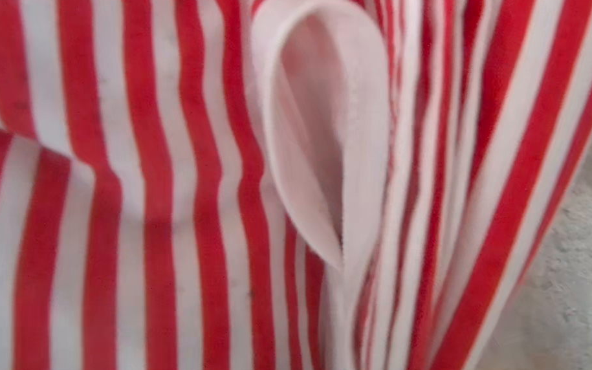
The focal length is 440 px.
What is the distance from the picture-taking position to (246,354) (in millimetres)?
121

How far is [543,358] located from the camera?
15.0cm

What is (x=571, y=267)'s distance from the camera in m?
0.140

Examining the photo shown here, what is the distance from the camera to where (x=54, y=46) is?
97 millimetres
